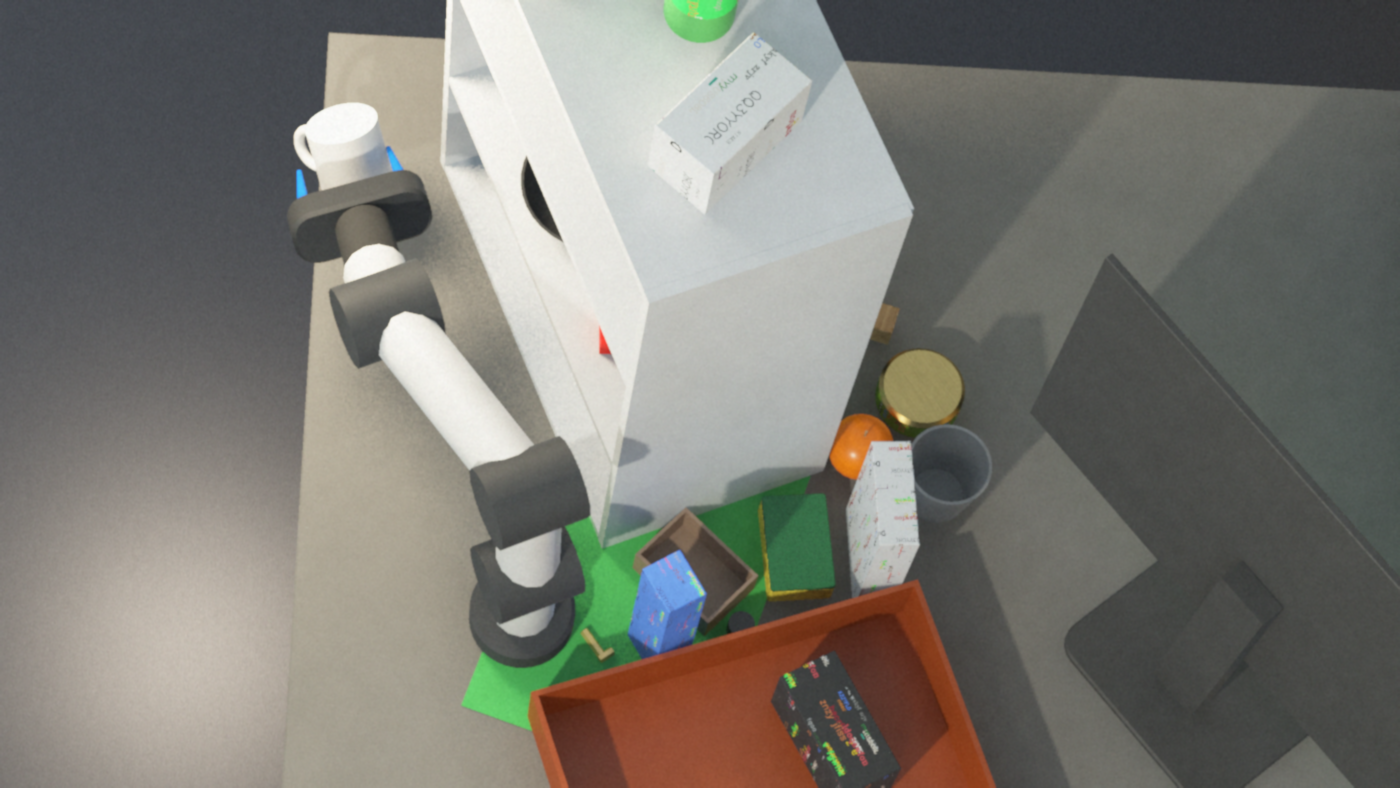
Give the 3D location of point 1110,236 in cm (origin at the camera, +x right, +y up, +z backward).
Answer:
(41.6, 16.0, -328.2)

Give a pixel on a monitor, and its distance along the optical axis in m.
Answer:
[1221, 560], 2.891 m

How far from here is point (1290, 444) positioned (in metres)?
3.211

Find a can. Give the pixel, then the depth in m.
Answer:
(919, 391), 3.157 m

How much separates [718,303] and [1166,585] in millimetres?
706

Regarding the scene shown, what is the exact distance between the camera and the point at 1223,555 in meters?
2.881

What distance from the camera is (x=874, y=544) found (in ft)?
9.733

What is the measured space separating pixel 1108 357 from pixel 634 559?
515mm

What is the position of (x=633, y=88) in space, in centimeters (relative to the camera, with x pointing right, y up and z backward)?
(-5.4, 25.0, -265.2)

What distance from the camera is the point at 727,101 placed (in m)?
2.574

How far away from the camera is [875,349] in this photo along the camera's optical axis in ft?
10.527

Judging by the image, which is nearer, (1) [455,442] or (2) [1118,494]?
(1) [455,442]

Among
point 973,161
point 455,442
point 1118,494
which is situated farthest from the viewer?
point 973,161

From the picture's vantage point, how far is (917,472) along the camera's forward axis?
3.149m

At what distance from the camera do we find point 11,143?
3.884 meters

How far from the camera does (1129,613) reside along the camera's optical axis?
3114 millimetres

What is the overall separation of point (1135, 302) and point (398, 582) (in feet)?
2.545

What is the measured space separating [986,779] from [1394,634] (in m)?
0.444

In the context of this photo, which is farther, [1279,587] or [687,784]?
[687,784]
